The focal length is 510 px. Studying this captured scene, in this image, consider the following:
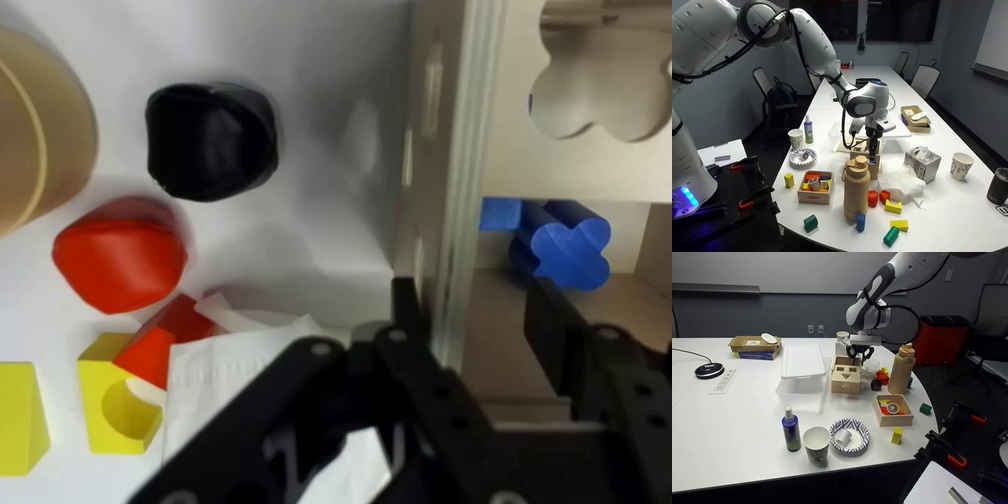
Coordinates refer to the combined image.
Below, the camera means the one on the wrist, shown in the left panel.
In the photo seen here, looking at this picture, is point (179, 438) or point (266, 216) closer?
point (179, 438)

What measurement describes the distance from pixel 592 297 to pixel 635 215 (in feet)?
0.177

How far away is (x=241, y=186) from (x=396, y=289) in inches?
3.89

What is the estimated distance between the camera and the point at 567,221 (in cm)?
23.8

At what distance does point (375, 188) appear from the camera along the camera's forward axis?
0.878 feet

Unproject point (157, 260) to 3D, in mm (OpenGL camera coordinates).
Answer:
(-81, -4, -244)

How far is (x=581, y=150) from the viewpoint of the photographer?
12.0cm

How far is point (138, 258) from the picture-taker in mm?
241

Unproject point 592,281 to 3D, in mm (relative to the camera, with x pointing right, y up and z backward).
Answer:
(125, -14, -241)

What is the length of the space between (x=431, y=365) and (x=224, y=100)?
151 millimetres

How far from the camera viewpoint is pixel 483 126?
113 mm

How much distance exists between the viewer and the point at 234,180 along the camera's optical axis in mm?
222

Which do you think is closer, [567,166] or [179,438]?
[567,166]

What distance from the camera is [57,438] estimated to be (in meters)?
0.329

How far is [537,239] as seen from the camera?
23.7 centimetres

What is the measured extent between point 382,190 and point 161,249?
0.112 m

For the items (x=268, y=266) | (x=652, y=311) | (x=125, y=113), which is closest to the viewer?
(x=652, y=311)
